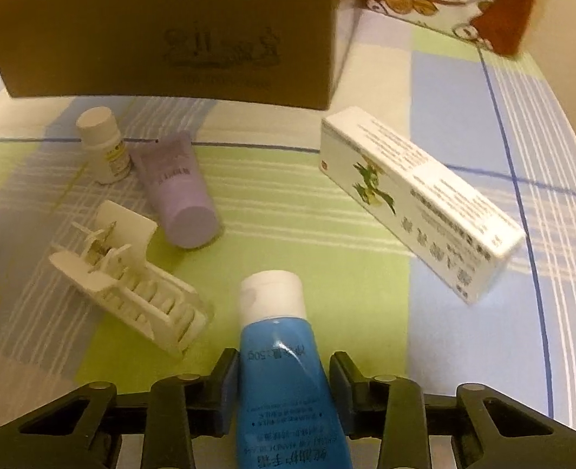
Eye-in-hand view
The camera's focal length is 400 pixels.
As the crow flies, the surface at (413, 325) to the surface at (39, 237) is 8.9 inches.
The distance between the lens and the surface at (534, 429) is 2.6 inches.
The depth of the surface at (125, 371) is 6.7 inches.
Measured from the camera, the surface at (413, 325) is 7.2 inches away.
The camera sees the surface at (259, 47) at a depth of 10.2 inches.
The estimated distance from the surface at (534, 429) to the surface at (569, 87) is 30.0 inches.
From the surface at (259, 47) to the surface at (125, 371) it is 8.6 inches.
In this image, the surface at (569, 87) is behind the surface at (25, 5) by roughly 12.9 inches.
